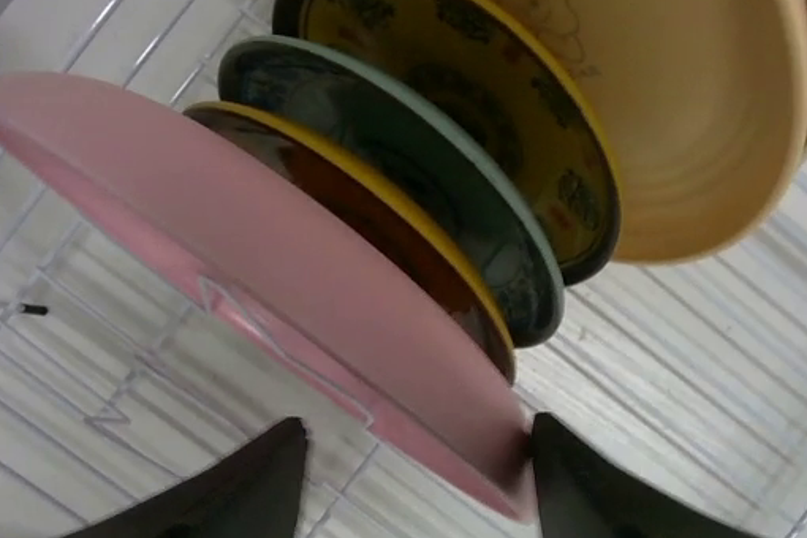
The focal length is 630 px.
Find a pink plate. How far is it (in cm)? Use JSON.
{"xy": [192, 204], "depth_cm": 10.4}
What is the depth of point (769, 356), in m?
0.327
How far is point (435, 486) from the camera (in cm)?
31.8
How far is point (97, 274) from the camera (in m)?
0.305
